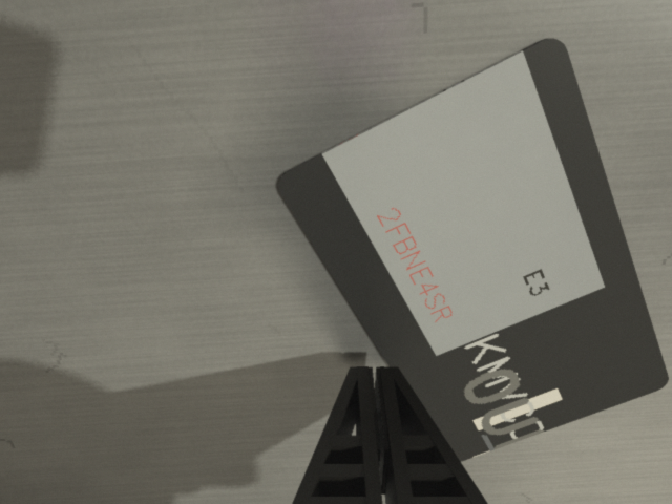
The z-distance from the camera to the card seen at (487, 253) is 11.1 centimeters.
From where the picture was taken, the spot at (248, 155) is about 10.1 centimeters away.
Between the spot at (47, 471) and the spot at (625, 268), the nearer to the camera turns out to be the spot at (625, 268).
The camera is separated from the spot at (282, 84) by 9.5 centimeters.
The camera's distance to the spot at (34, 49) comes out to 9.2 centimeters.
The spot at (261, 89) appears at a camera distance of 9.6 centimeters.
